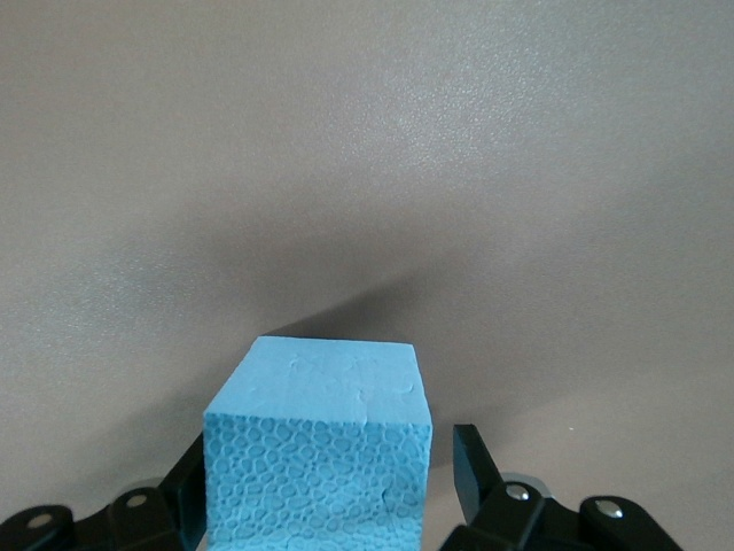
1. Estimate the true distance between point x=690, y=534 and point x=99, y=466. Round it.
25 centimeters
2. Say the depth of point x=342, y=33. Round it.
15 centimeters
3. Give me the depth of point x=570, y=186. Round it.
16 centimeters
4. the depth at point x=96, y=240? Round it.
17 centimeters
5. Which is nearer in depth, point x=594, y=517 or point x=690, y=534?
Point x=594, y=517
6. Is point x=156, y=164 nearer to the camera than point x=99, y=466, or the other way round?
Point x=156, y=164
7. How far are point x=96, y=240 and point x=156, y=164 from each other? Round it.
4 centimeters
